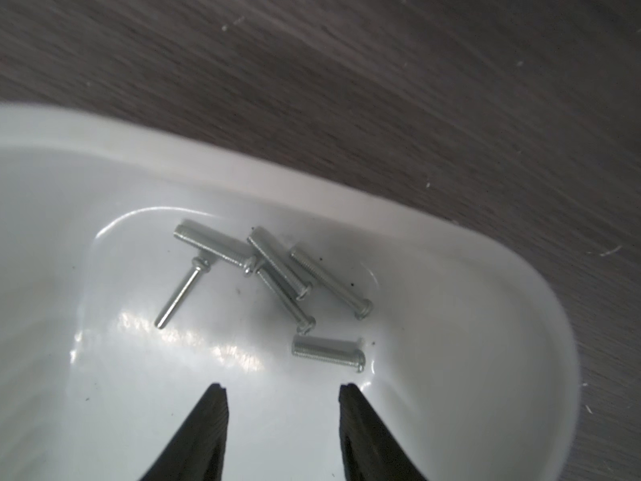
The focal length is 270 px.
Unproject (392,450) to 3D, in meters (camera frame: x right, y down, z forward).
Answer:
(0.017, 0.047, 0.066)

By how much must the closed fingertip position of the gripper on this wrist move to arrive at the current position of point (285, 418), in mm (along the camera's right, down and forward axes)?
(-7, 30, 35)

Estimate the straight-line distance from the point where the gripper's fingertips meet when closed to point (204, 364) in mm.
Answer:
45

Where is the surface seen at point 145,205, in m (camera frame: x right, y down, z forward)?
(-0.067, -0.012, 0.096)

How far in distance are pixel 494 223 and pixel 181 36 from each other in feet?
0.496

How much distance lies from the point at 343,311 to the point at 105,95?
0.123m

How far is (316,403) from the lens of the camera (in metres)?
0.132

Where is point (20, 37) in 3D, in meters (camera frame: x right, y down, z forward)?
(-0.100, -0.063, 0.078)

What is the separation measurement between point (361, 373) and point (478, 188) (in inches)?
3.83

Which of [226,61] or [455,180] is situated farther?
[455,180]

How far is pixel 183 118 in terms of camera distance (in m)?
0.096

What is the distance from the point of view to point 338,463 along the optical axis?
14.2 centimetres

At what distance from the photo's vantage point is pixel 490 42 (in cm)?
12.0

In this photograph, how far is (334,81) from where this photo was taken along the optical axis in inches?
4.22

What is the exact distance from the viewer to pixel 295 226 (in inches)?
4.47

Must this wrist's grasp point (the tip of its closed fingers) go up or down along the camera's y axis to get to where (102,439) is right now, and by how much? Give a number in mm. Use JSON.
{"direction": "down", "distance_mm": 31}

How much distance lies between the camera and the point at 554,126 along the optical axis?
0.136m

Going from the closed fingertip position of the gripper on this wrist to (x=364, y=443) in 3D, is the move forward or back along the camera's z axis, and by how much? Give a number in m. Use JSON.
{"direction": "back", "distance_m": 0.024}

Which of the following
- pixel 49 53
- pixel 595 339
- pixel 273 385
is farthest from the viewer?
pixel 595 339

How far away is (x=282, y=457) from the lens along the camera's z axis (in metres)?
0.133

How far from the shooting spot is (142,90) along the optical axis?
0.296ft

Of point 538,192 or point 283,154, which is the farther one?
point 538,192

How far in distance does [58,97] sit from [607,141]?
23.3 cm

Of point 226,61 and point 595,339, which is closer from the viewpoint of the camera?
point 226,61

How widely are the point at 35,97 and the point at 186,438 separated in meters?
0.114

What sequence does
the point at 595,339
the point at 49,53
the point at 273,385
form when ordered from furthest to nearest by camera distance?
the point at 595,339 → the point at 273,385 → the point at 49,53

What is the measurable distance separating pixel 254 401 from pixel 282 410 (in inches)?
0.59
